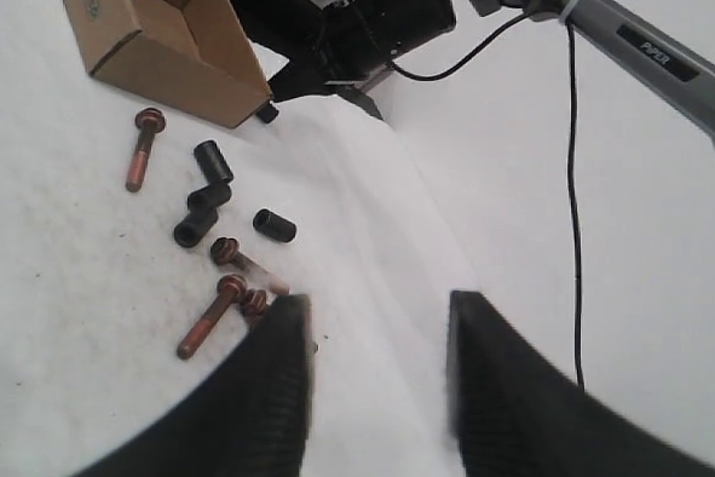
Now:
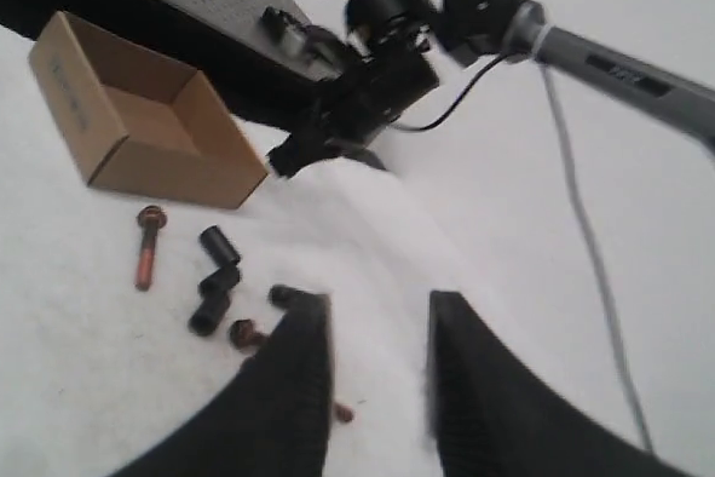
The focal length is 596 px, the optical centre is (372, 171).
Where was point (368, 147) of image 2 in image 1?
[367, 92]
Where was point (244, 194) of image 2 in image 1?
[244, 115]
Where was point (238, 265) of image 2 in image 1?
[230, 184]
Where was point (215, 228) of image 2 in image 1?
[212, 143]
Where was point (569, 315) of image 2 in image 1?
[535, 292]
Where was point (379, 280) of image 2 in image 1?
[361, 225]
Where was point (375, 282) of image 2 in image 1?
[357, 227]
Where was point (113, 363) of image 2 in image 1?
[93, 257]
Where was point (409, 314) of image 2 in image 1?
[384, 263]
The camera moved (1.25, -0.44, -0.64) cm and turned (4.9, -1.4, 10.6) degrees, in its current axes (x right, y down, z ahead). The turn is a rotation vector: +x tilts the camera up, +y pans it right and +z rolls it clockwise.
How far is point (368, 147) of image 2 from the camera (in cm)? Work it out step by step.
In image 1: (367, 92)
Lens distortion: small
Without the rotation = (367, 92) rotated by (-4.9, 1.4, -10.6) degrees = (372, 144)
Parallax in x = 372 - 368 = 4 px, too small to triangulate
Depth ≈ 102.7 cm
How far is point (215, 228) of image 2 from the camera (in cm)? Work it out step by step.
In image 1: (212, 143)
Lens distortion: small
Without the rotation = (212, 143) rotated by (-4.9, 1.4, -10.6) degrees = (229, 222)
Parallax in x = 229 - 215 = 14 px
Pixels from centre = 229 - 372 = -143 px
Depth = (focal length * move right - pixels from centre * move ahead) / parallax = (596 * 1.25 - (-143) * (-0.64)) / 14 = (745 - 91.52) / 14 = 653.48 / 14 = 46.7 cm
